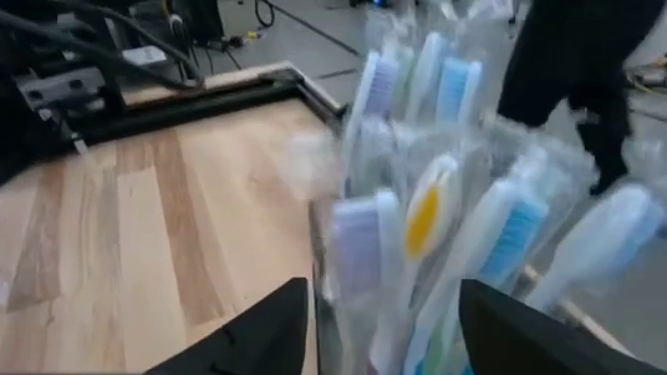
Does reaching the toothbrush at (617, 226) mean moving the hand left or right? Answer: right
Where is the toothbrush at (617, 226) vertically relative to where my hand is pointing, in the wrist camera image? Answer: up 1.8 cm
